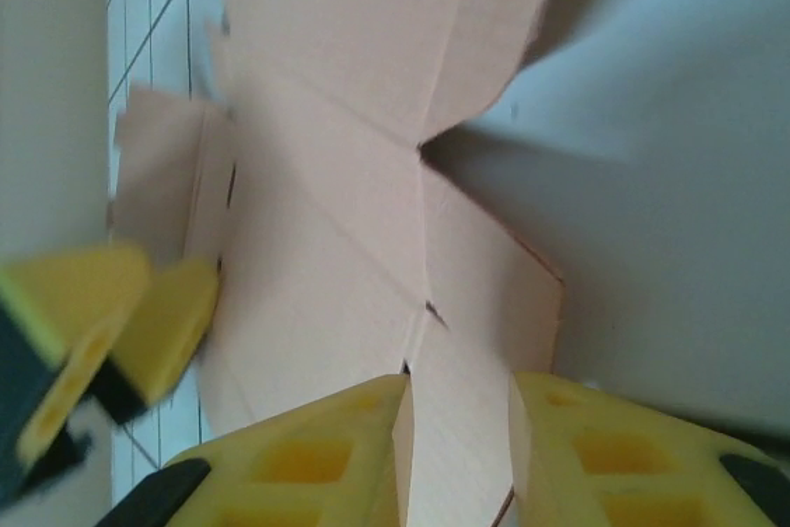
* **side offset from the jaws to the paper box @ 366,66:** 25 mm to the left
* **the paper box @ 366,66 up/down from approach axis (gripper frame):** 36 mm up
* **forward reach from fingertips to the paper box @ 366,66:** 88 mm
